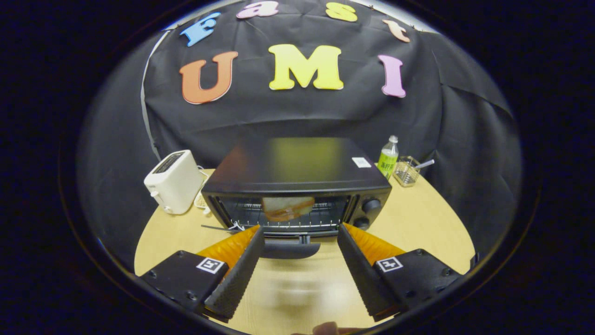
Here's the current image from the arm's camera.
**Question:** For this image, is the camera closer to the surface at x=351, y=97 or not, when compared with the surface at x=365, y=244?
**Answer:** no

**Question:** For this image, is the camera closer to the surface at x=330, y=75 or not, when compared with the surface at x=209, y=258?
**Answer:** no

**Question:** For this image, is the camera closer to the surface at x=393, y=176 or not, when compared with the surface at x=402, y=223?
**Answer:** no

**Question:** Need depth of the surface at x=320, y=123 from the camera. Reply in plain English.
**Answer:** The surface at x=320, y=123 appears at a camera distance of 68cm.

